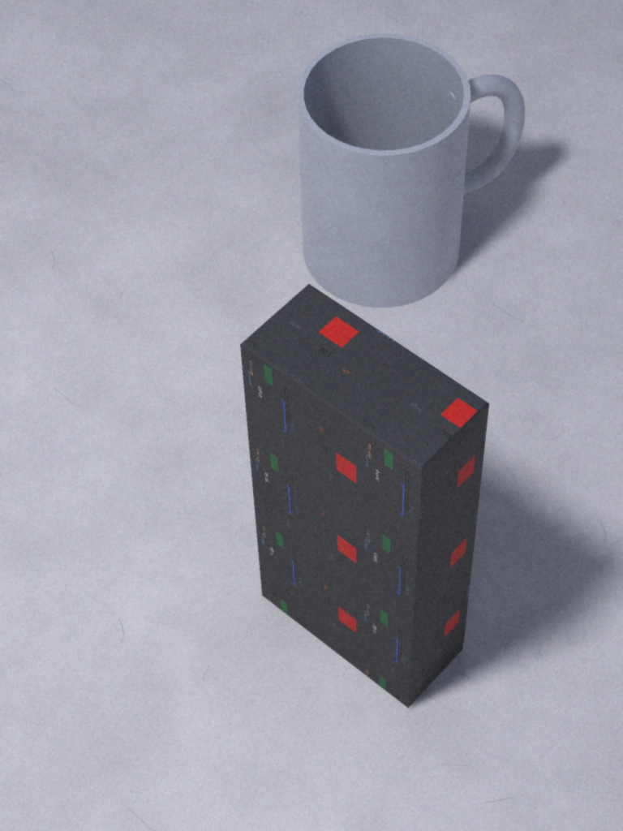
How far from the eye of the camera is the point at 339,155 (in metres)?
0.754

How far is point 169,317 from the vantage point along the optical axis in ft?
2.721

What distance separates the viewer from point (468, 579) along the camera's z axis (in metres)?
0.673

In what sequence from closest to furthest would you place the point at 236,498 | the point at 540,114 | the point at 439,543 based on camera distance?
the point at 439,543 < the point at 236,498 < the point at 540,114

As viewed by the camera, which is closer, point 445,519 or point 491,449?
point 445,519

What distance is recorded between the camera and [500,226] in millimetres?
859

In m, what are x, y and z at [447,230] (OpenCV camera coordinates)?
(0.063, -0.086, 0.807)

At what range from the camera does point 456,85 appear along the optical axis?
2.566 ft

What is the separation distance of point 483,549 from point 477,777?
10.6 cm

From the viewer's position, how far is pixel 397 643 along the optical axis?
0.671 m

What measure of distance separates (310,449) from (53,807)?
19.0cm

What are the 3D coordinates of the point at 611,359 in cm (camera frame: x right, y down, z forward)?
(14.0, -2.6, 80.9)

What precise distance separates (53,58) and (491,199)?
255mm

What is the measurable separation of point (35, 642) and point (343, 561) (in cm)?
15.3

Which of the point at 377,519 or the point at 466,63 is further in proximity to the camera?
the point at 466,63

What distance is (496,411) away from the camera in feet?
2.603

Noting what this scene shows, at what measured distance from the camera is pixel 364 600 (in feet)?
2.185
